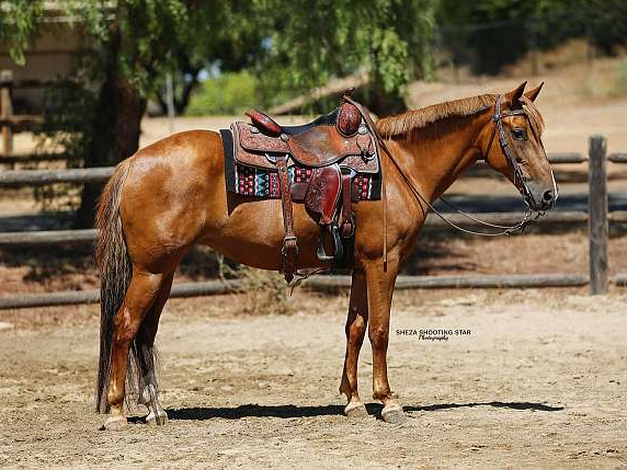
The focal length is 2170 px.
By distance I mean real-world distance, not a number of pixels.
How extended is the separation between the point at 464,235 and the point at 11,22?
8.80 m

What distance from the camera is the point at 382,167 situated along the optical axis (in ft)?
42.5

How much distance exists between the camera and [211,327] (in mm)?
19813

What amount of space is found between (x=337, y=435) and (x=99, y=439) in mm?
1312

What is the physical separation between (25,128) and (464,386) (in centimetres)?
2258

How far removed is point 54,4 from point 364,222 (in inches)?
472

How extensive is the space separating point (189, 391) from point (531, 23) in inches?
2300

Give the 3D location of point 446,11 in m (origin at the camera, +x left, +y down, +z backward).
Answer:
(-4.43, -7.43, -72.18)

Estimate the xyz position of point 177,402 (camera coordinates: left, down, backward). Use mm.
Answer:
(890, 1094, -14173)

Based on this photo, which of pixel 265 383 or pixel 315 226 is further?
pixel 265 383

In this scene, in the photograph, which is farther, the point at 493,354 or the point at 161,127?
the point at 161,127

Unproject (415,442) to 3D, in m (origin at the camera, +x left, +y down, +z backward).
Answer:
(-0.55, 1.11, -11.69)

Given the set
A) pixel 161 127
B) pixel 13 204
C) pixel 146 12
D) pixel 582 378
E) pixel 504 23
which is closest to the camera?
pixel 582 378

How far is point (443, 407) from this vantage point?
534 inches

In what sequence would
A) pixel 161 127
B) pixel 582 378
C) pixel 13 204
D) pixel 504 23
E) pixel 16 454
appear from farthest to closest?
pixel 504 23
pixel 161 127
pixel 13 204
pixel 582 378
pixel 16 454

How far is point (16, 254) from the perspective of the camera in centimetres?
2568

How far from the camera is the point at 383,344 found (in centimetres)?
1296

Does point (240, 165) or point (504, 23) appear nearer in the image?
point (240, 165)

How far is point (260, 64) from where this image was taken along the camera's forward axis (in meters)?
32.1

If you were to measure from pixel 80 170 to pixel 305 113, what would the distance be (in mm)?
6071

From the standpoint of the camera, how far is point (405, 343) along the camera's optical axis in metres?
18.1

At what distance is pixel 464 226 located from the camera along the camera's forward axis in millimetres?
24967

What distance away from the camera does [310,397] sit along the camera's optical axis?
14.3m
